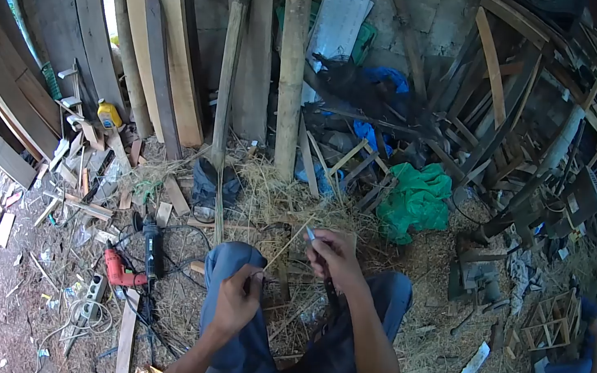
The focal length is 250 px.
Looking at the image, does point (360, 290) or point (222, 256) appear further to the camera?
point (222, 256)

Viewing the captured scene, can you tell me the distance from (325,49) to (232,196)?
0.812 meters

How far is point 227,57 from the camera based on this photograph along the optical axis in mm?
789

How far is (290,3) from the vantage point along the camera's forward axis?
0.637 metres

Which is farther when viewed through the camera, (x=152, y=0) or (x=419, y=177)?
(x=419, y=177)

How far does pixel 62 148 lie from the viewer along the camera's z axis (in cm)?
95.9

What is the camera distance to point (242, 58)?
893 millimetres

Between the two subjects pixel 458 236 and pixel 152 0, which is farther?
pixel 458 236

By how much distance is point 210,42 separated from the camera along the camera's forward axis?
1.164m

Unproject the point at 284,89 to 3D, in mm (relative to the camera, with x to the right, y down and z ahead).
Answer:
(-41, -331, 815)

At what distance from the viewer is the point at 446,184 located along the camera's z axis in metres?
0.893

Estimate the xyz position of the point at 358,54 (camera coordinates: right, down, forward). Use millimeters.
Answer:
(339, -702, 1204)

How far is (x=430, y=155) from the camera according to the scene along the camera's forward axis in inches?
44.82

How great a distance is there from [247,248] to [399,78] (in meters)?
1.323

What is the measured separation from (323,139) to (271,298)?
75.8cm

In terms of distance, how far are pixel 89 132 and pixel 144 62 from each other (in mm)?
568

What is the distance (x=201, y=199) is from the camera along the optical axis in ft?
3.182

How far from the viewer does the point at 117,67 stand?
3.435 ft

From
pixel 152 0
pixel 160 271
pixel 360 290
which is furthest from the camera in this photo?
pixel 160 271

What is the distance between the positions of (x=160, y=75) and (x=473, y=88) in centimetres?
158.5

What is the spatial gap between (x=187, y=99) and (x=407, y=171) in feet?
3.120

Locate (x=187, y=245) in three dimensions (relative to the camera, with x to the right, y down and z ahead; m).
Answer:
(-0.429, 0.233, 0.900)

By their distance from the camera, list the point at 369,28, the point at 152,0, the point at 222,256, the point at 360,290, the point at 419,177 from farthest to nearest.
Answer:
the point at 369,28, the point at 419,177, the point at 152,0, the point at 222,256, the point at 360,290
